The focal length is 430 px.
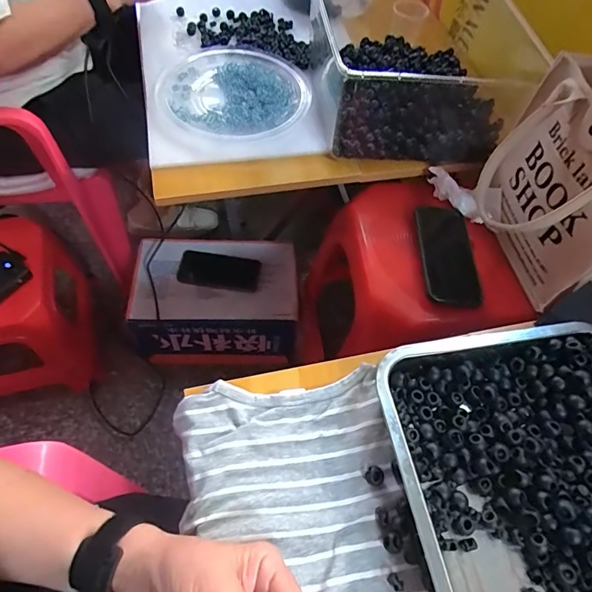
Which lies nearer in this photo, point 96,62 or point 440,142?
point 440,142

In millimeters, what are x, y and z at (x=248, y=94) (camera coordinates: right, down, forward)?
(-72, -307, 650)

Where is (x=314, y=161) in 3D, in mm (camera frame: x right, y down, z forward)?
(27, -198, 632)

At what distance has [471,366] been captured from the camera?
1.343 ft

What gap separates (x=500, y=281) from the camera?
0.60 m

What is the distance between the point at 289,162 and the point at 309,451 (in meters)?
0.42

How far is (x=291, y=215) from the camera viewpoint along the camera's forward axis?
3.126 ft

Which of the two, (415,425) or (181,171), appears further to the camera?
(181,171)

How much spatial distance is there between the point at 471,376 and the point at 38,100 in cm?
73.2

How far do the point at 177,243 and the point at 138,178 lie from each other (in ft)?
0.73

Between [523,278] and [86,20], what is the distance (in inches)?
28.68

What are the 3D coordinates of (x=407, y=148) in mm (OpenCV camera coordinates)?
(161, -213, 620)

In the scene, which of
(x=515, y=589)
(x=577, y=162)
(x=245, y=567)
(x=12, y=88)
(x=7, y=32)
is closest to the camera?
(x=245, y=567)

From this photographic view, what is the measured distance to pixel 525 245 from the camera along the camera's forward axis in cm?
57.3

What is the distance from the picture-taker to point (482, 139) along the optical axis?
0.64 m

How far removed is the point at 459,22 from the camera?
2.834ft

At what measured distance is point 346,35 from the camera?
865 mm

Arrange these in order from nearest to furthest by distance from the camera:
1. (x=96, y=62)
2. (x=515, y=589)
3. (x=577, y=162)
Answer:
(x=515, y=589)
(x=577, y=162)
(x=96, y=62)

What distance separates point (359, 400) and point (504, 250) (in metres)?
0.36

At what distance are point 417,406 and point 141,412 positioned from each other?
0.68 meters

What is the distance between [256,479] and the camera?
0.36 metres

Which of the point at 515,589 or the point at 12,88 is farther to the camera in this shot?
the point at 12,88

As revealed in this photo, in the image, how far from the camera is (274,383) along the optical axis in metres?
0.41
